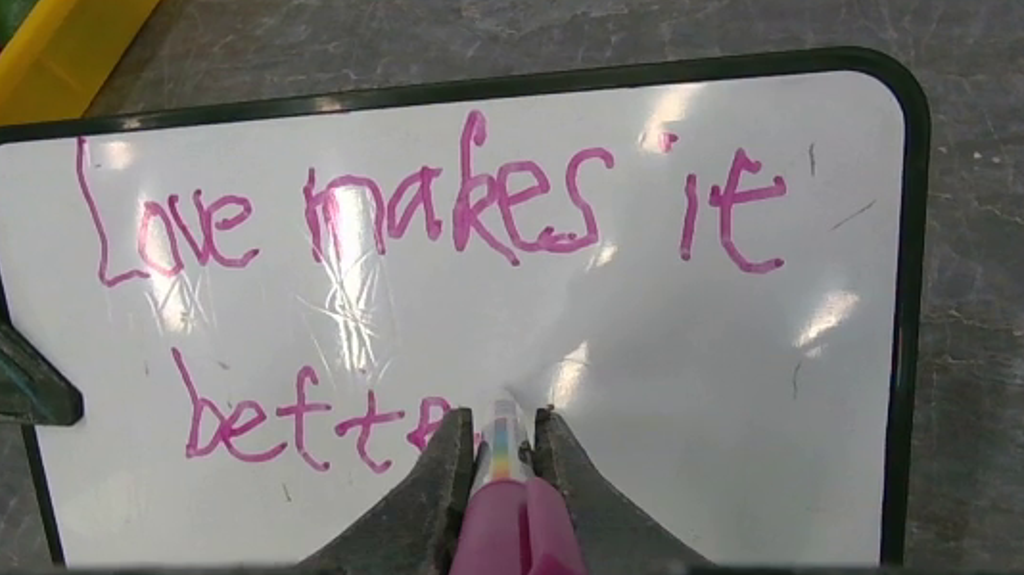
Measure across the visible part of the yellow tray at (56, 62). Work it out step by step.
True span ~ 5.9 cm
Edge pixels: (37, 5), (116, 63)
Span in pixels = sqrt((116 - 37)**2 + (63 - 5)**2) = 98 px
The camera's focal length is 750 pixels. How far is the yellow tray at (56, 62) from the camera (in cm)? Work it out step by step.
Depth = focal length * true span / span in pixels = 750 * 5.9 / 98 = 45.2 cm
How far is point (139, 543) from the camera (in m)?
0.277
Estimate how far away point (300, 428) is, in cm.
24.5
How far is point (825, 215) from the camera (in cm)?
19.0
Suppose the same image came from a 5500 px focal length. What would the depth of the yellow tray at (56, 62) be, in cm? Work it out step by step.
Depth = focal length * true span / span in pixels = 5500 * 5.9 / 98 = 331.1 cm
